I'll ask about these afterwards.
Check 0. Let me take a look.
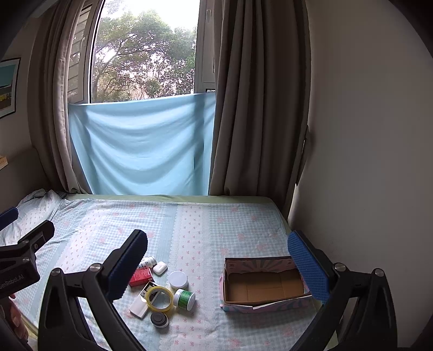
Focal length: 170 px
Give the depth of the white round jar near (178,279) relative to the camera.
20.4 in
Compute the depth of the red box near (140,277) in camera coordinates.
19.7 in
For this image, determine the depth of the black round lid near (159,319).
14.4 in
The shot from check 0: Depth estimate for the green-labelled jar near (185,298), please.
17.1 in
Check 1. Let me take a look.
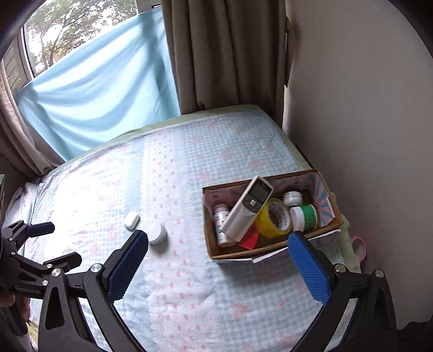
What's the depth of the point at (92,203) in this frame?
21.0 in
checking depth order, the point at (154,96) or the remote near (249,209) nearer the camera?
the remote near (249,209)
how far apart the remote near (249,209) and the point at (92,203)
23.8 in
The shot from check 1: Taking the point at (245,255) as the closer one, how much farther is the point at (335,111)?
5.9 in
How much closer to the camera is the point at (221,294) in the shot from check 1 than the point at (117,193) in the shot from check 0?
35.6 in
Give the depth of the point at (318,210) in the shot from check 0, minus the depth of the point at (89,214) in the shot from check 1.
10.9 in
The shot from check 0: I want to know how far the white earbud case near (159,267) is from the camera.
22.6 in
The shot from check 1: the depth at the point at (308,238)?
11.9 in
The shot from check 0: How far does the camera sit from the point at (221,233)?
30.3 in
